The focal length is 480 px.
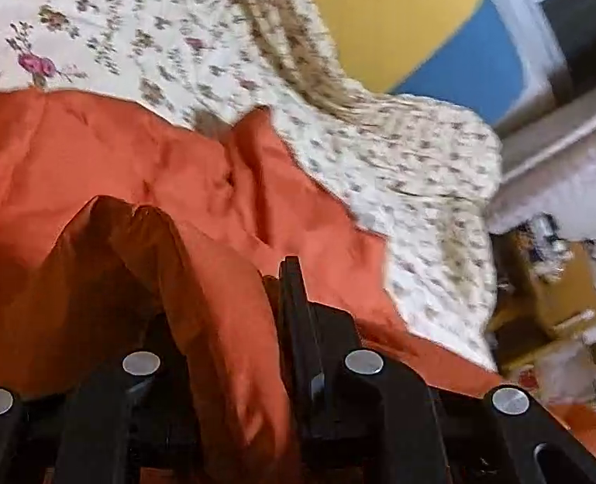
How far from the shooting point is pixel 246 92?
24.51 inches

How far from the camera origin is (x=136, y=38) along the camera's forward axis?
1.589 feet

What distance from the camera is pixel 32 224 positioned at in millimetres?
196

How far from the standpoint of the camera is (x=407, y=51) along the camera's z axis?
1075 mm

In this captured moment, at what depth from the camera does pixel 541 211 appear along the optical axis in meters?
1.754

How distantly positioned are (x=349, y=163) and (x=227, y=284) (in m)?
0.775

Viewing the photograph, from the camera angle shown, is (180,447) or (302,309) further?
(302,309)

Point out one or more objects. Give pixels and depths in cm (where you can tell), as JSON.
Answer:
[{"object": "orange puffer jacket", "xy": [112, 179], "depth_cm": 25.1}, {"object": "cluttered yellow side table", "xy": [552, 302]}]

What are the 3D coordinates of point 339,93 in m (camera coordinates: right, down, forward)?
(0.094, -0.317, 0.998)

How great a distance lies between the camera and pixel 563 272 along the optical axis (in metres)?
2.211

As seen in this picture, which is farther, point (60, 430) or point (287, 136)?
point (287, 136)

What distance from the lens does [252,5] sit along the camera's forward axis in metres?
0.879

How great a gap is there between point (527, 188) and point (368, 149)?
79.9 centimetres

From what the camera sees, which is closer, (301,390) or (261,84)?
(301,390)

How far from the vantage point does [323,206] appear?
41.5 centimetres

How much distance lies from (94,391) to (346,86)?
0.989 meters

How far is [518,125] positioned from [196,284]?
1.856 metres

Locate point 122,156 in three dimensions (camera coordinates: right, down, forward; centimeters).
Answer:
(-10.3, -4.8, 26.5)
